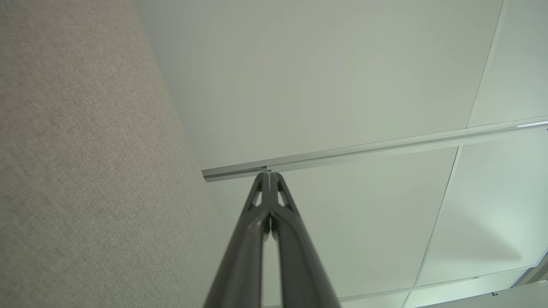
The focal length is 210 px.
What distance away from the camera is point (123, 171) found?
219mm

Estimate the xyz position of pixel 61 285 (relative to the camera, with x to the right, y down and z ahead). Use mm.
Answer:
(-150, 88, 139)

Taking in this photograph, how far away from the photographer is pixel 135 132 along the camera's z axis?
0.251 m

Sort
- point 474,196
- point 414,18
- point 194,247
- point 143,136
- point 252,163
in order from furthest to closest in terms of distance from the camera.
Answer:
point 474,196 > point 252,163 > point 414,18 > point 194,247 > point 143,136

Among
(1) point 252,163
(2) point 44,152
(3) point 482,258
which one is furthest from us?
(3) point 482,258

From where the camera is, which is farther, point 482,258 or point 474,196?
point 482,258

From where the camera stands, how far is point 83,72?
18.9 centimetres

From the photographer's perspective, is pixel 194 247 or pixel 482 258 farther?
pixel 482 258

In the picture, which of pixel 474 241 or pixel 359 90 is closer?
pixel 359 90

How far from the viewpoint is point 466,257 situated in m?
1.088

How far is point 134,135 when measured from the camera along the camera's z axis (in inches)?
9.79

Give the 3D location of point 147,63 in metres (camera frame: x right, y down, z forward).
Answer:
(-0.194, -0.154, 0.318)

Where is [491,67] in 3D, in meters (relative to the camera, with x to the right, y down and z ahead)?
(0.680, -0.299, 0.617)

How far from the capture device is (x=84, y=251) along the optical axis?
16.0 cm

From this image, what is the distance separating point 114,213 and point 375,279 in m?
1.336

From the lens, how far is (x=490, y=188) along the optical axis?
0.927 m

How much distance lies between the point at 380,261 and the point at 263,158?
85.4cm

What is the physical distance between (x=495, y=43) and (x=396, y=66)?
29.8cm

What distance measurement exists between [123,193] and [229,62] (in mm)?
520

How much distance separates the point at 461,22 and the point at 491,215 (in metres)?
0.945

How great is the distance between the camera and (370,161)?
0.826m

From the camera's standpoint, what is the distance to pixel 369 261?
108.9cm

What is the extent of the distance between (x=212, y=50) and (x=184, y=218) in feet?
1.611
